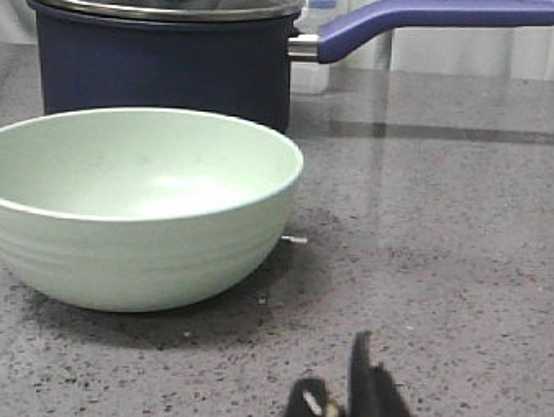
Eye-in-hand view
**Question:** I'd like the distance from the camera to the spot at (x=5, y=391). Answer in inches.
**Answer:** That's 10.9 inches.

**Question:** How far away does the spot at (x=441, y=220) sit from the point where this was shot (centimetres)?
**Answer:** 41.9 centimetres from the camera.

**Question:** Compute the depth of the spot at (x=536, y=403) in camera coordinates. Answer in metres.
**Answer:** Maybe 0.274 metres.

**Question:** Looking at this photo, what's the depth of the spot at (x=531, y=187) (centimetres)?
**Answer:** About 46.7 centimetres from the camera.

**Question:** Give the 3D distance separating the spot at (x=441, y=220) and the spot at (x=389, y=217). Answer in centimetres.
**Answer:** It's about 2.8 centimetres.

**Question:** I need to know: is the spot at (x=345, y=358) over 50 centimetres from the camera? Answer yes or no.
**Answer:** No.

